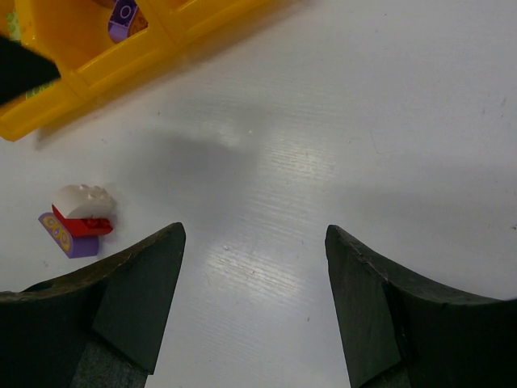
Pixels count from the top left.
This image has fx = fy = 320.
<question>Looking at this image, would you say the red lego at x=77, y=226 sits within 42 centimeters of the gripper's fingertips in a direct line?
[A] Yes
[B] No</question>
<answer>[A]</answer>
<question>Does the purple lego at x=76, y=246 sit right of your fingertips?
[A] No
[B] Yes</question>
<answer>[A]</answer>
